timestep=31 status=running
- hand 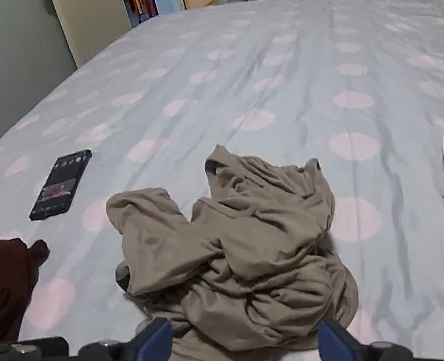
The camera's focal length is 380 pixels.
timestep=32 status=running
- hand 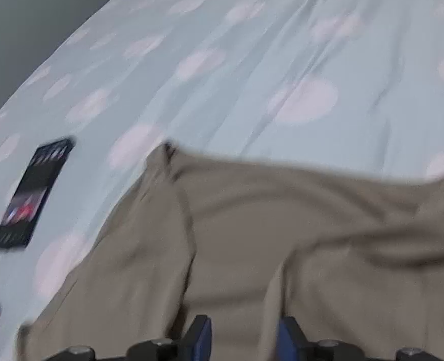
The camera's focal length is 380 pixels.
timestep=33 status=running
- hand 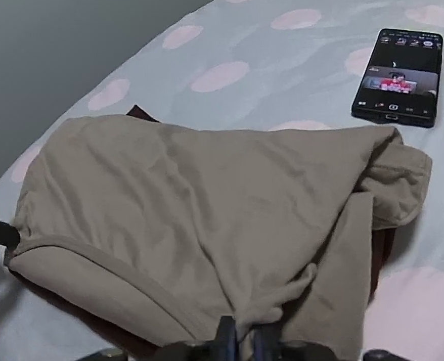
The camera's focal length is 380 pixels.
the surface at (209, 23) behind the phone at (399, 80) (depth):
27 centimeters.
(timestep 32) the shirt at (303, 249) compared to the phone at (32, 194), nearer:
The shirt.
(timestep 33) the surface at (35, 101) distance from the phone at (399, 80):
125 centimeters.
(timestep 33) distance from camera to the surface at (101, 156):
32 centimeters.
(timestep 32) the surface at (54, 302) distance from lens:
31 centimeters.
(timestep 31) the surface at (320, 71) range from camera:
75 centimeters.
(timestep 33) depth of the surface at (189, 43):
55 centimeters.
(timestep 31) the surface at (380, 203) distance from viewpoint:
42 centimeters.
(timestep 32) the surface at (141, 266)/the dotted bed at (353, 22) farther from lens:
The dotted bed at (353, 22).
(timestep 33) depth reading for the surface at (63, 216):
30 centimeters.
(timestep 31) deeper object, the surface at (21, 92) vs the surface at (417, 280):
The surface at (21, 92).
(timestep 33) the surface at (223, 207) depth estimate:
24 centimeters.
